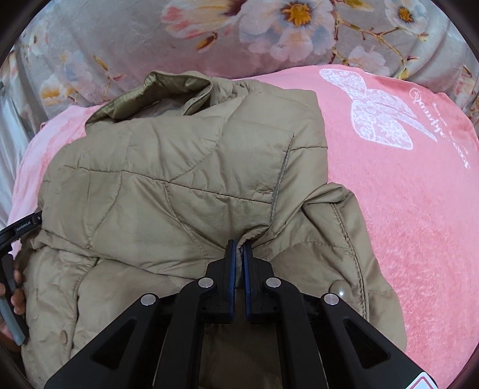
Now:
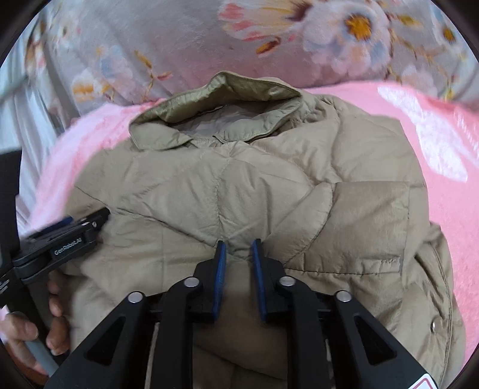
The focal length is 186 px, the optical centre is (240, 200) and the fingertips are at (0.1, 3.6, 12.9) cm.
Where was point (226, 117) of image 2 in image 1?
[161, 110]
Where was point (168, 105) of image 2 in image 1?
[114, 104]
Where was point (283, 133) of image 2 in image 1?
[194, 114]
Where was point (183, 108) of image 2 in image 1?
[125, 105]
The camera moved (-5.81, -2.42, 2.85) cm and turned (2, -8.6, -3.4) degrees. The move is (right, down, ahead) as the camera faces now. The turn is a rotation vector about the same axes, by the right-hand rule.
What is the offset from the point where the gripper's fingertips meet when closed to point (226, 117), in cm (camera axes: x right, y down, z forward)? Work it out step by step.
In image 1: (161, 110)
Lens distortion: too large to triangulate
Depth ~ 23.6 cm
Right of the camera ~ -2.0 cm
Down from the camera ~ -11.4 cm
Offset = (right, down, depth) - fingertips = (-2.0, -11.4, 23.6) - (0.1, 3.6, 12.9) = (-2.1, -15.0, 10.7) cm
Between the fingers? no
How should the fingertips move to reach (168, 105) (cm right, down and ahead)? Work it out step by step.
In image 1: (114, 104)
Lens distortion: too large to triangulate
Depth ~ 22.6 cm
Right of the camera ~ -10.2 cm
Down from the camera ~ -13.5 cm
Offset = (right, down, depth) - fingertips = (-10.2, -13.5, 22.6) - (0.1, 3.6, 12.9) = (-10.3, -17.1, 9.7) cm
Between the fingers? no
